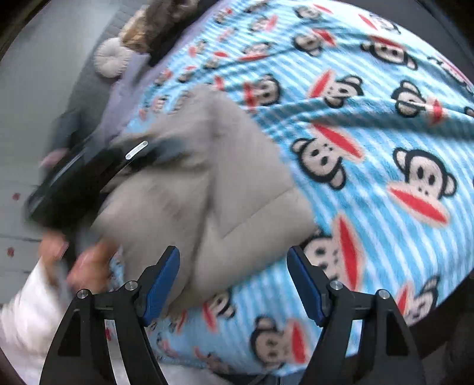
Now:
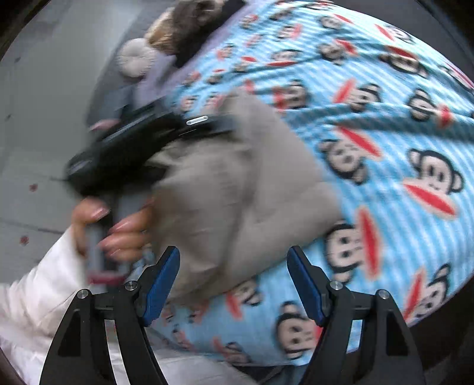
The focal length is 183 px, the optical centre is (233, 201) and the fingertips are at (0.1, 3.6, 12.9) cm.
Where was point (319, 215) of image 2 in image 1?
[290, 227]
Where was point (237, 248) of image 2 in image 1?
[202, 265]
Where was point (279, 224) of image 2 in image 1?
[246, 237]
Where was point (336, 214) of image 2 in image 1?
[309, 226]
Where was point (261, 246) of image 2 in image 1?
[228, 260]
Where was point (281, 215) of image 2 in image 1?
[249, 228]
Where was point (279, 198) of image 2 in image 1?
[244, 210]
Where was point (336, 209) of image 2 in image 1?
[309, 220]
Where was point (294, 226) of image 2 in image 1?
[263, 240]
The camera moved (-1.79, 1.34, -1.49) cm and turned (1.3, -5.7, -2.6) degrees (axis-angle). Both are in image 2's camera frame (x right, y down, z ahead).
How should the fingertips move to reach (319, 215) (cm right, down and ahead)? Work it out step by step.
Match in image 1: (290, 227)
Lens distortion: small
Corrected for the turn = (290, 227) rotated by (-1.3, 5.7, 2.6) degrees = (310, 235)
Disparity in y = 235 - 215 = 20 px
Pixels from centre = 235 - 201 = 34 px
Depth = (focal length * move down - pixels from centre * move ahead) / disparity = (183 * 1.34 - 34 * (-1.49)) / 20 = (245.22 - (-50.66)) / 20 = 295.88 / 20 = 14.8 cm
Right of the camera: about 7.6 cm
Down from the camera: about 1.2 cm
Offset = (right, down, depth) - fingertips = (7.6, 1.2, 14.8) - (0.1, 3.6, 12.9) = (7.5, -2.4, 1.9) cm
Would the fingertips close on that exact spot? no
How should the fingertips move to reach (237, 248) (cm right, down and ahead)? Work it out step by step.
Match in image 1: (202, 265)
Lens distortion: small
Corrected for the turn = (202, 265) rotated by (-1.3, 5.7, 2.6) degrees = (217, 268)
Disparity in x = 217 - 237 = -20 px
Pixels from centre = 217 - 233 = -16 px
Depth = (focal length * move right - pixels from centre * move ahead) / disparity = (183 * (-1.79) - (-16) * (-1.49)) / (-20) = (-327.57 - 23.84) / (-20) = -351.41 / (-20) = 17.6 cm
Right of the camera: about 0.4 cm
Down from the camera: about 4.7 cm
Offset = (right, down, depth) - fingertips = (0.4, 4.7, 17.6) - (0.1, 3.6, 12.9) = (0.3, 1.1, 4.7) cm
Would the fingertips close on that exact spot? no
